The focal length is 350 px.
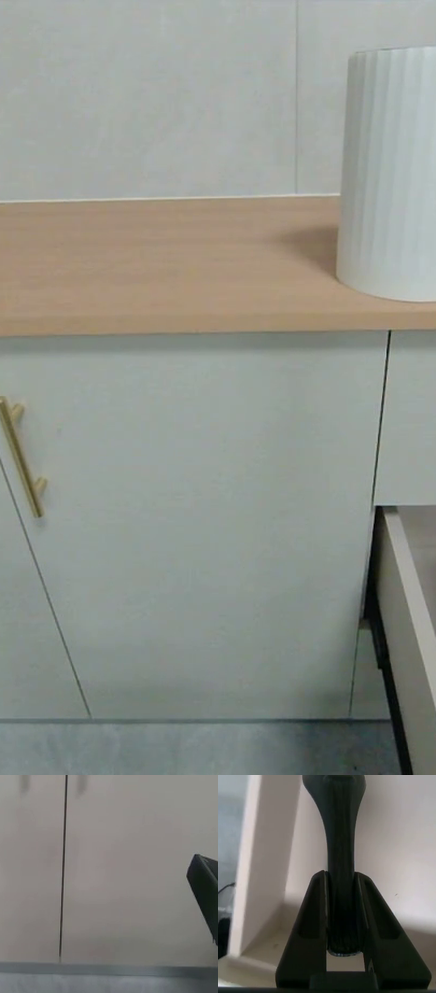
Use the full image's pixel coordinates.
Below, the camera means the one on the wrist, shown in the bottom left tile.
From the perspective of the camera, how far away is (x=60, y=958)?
0.761 meters

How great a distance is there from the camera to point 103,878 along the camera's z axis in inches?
24.41

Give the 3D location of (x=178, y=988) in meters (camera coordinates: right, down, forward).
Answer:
(0.160, 0.252, 0.894)

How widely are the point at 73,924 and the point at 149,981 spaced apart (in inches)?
12.05

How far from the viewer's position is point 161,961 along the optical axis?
794mm

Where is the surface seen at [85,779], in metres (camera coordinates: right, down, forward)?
(-0.036, -0.147, 0.495)

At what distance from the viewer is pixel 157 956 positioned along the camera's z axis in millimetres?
782

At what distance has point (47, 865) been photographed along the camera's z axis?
0.587m

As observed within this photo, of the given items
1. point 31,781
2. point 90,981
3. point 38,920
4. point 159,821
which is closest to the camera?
point 31,781

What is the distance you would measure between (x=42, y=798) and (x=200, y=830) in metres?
0.248

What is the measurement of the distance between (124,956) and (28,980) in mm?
249

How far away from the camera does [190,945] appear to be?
2.512 feet

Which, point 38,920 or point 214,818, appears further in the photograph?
point 38,920

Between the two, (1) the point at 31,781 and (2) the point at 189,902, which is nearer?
(1) the point at 31,781

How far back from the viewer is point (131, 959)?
2.565ft

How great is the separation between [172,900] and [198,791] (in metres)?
0.215

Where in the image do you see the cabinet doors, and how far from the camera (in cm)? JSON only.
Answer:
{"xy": [63, 815], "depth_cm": 52.8}

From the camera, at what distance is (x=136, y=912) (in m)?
0.687
